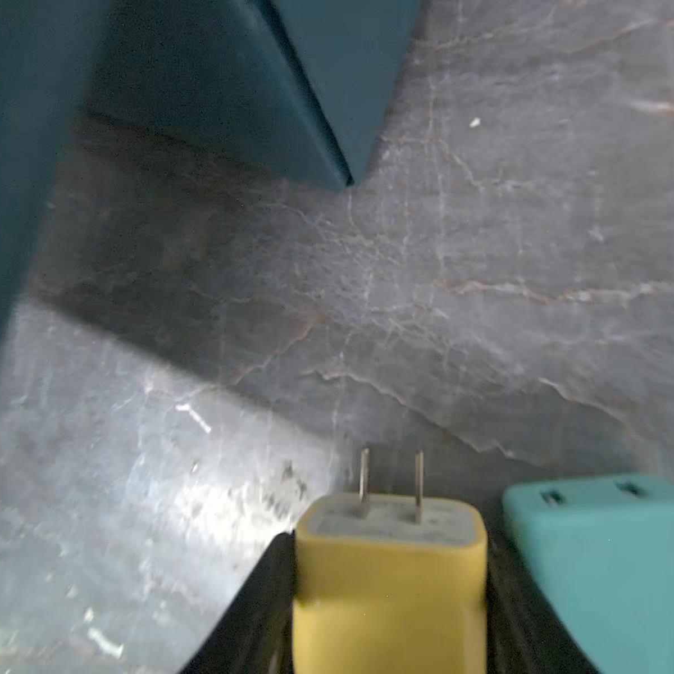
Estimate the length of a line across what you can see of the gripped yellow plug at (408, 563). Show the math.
Physical span ≈ 3.9 cm
Edge pixels: (296, 563), (486, 563)
Span in pixels = 486 - 296 = 190 px
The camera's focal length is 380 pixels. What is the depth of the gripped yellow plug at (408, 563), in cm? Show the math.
Depth = focal length · physical span / span in pixels = 380 · 3.9 / 190 = 7.8 cm
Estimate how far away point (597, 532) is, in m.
0.08
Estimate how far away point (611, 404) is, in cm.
10.4
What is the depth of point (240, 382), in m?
0.12
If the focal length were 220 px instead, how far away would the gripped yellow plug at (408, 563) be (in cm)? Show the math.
Depth = focal length · physical span / span in pixels = 220 · 3.9 / 190 = 4.5 cm
